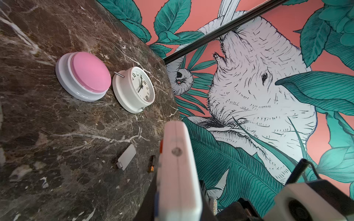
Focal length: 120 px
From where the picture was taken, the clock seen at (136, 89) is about 289 mm away.
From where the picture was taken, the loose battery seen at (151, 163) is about 341 mm away.
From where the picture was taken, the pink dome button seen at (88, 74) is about 212 mm away.
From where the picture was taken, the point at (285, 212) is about 119 mm away.
